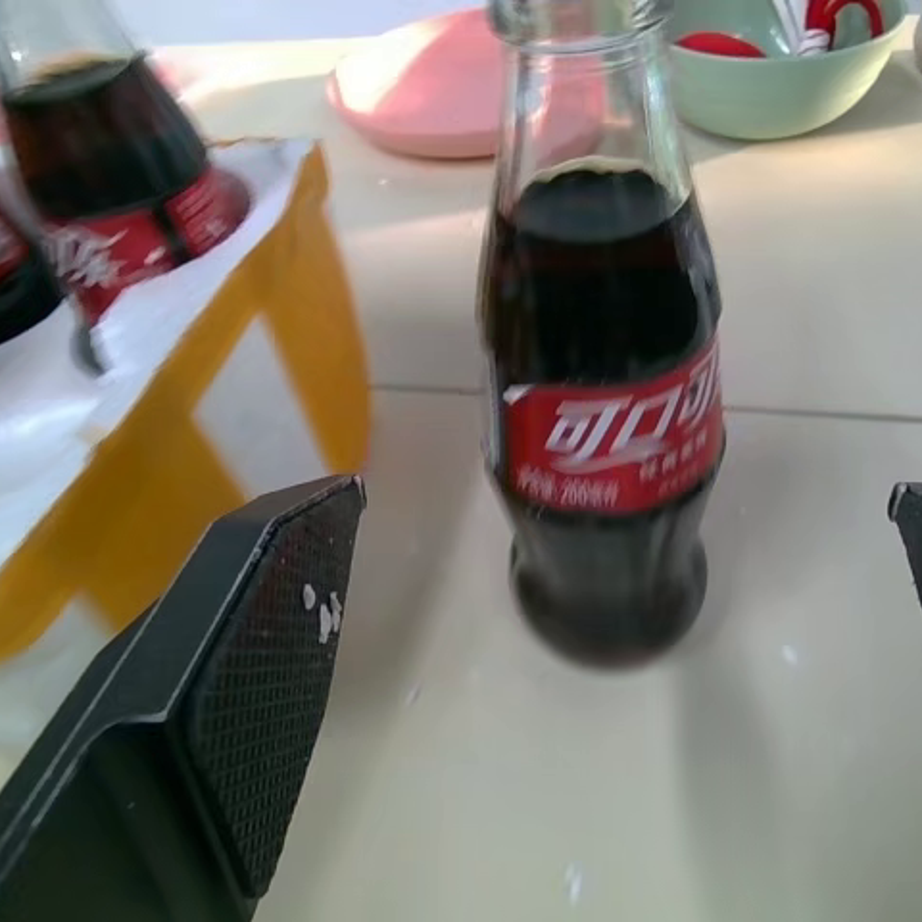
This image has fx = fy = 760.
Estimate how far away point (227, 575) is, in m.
0.069
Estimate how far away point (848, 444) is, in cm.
25.8
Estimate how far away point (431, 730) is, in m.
0.208
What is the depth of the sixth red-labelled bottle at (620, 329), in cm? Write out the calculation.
True span ≈ 4.8 cm
Endpoints: (483, 334), (717, 327)
Span in pixels = √((717 - 483)² + (334 - 327)²) = 234 px
Distance from the camera = focal length · true span / span in pixels = 760 · 4.8 / 234 = 15.6 cm
